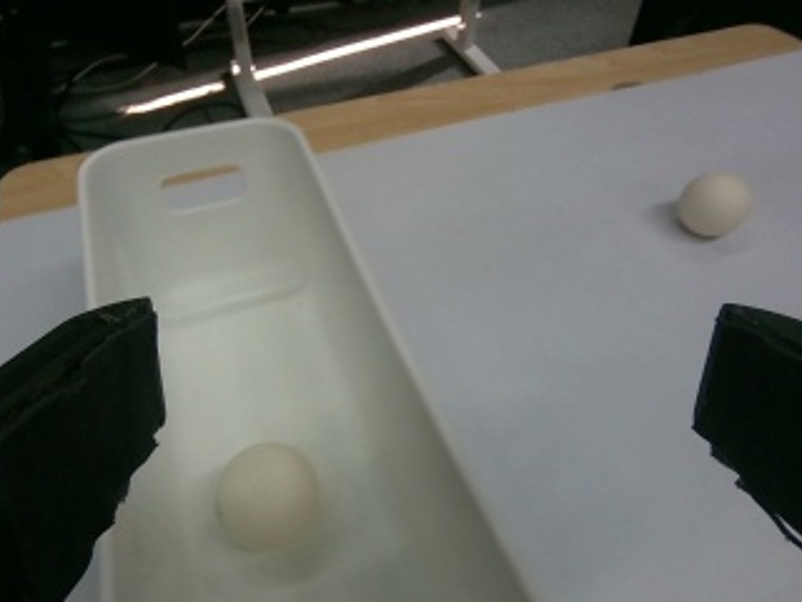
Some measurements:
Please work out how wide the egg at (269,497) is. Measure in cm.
approx. 3.9 centimetres
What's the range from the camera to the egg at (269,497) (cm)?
approx. 19.9 centimetres
